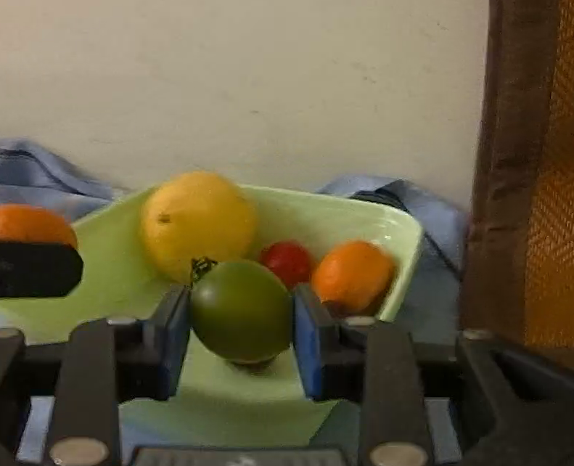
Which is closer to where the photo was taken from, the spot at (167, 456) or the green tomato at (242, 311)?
the spot at (167, 456)

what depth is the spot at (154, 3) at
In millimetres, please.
327 mm

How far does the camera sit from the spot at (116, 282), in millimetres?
294 mm

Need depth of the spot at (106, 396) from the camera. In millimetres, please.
73 mm

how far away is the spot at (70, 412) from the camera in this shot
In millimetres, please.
67 mm

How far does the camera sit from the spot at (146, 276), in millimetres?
310 mm

